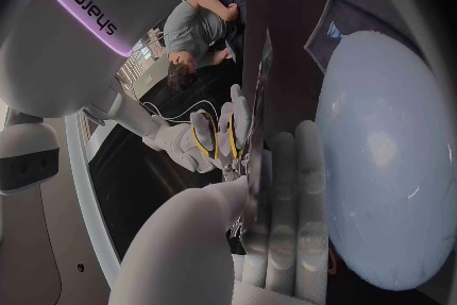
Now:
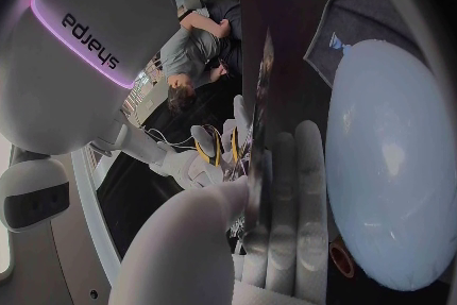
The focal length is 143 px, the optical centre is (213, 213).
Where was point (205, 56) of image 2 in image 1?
[210, 38]
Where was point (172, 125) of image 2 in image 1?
[170, 103]
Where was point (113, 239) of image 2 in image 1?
[102, 212]
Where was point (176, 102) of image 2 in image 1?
[176, 78]
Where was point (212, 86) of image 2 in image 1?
[214, 69]
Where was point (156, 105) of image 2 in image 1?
[156, 81]
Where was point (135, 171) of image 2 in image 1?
[129, 145]
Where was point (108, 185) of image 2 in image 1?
[101, 157]
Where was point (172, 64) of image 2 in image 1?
[175, 40]
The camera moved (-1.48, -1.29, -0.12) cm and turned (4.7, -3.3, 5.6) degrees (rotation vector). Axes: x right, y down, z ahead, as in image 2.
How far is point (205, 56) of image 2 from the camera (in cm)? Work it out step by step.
Match in image 1: (210, 38)
Lens distortion: too large to triangulate
Depth by eye ≈ 84.2 cm
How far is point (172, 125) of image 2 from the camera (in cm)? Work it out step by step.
Match in image 1: (170, 103)
Lens distortion: too large to triangulate
Depth by eye ≈ 141.6 cm
